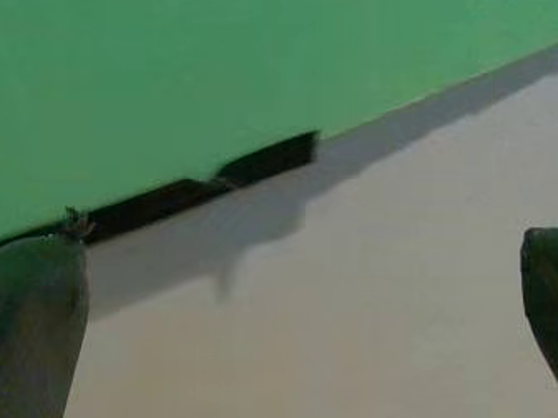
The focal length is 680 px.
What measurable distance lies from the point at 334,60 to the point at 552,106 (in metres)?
0.20

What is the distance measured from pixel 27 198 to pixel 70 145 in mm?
31

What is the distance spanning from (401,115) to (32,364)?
0.35m

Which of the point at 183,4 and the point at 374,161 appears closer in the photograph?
the point at 183,4

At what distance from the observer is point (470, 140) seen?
439mm

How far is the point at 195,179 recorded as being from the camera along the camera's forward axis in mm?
342

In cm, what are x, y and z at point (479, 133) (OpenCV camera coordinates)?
(12.9, -4.9, 44.0)

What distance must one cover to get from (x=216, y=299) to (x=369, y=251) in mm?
107

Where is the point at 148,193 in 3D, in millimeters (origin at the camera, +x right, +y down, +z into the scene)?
(-64, -8, 332)

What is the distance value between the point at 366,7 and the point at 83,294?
0.913 feet

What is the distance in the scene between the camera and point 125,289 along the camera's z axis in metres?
0.36

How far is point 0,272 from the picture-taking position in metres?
0.08

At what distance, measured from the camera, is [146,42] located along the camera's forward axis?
29.4 cm

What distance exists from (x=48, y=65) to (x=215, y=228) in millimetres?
134

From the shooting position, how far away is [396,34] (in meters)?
0.36

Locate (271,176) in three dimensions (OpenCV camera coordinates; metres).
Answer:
(-0.004, -0.018, 0.374)

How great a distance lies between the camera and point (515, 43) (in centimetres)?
41.1

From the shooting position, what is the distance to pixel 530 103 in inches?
17.72

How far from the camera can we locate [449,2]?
368 mm
